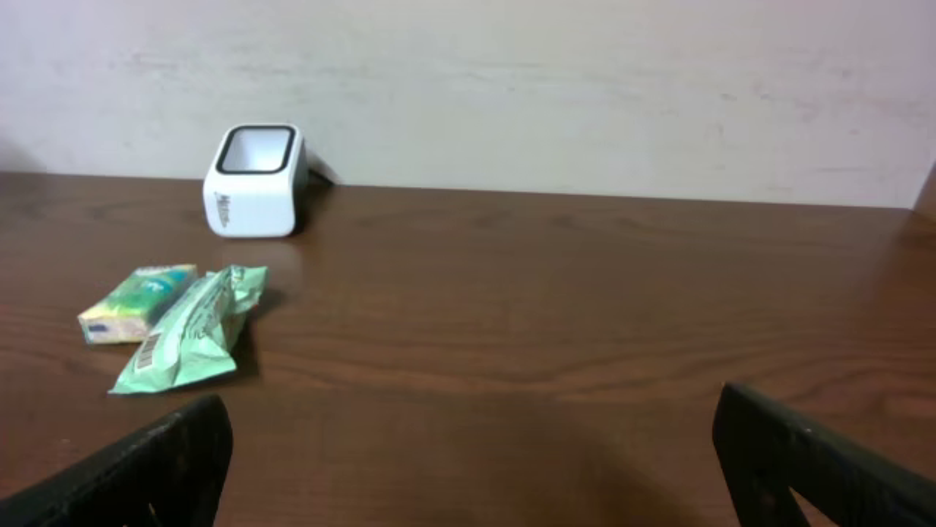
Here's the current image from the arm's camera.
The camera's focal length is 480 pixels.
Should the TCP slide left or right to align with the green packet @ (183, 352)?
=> left
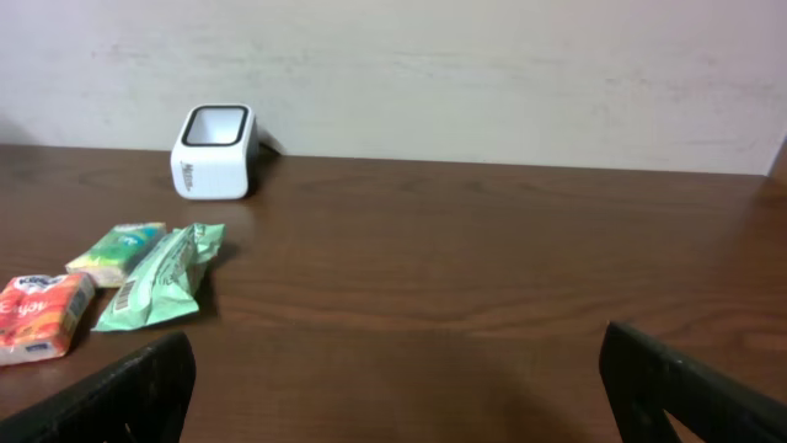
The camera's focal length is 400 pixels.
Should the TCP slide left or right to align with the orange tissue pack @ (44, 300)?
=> left
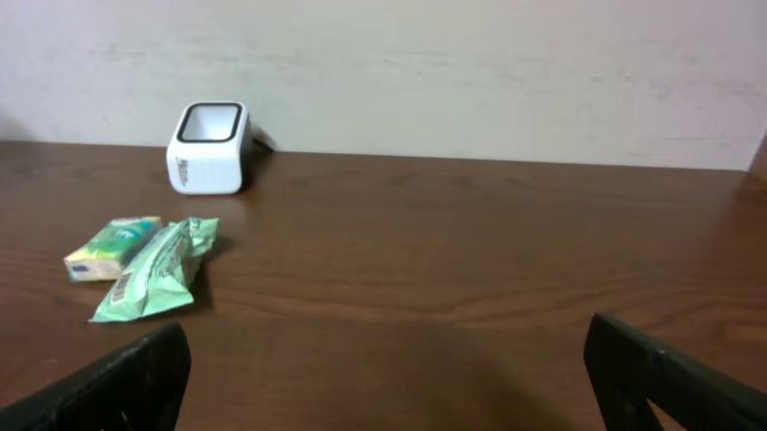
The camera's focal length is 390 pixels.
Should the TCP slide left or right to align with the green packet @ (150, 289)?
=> left
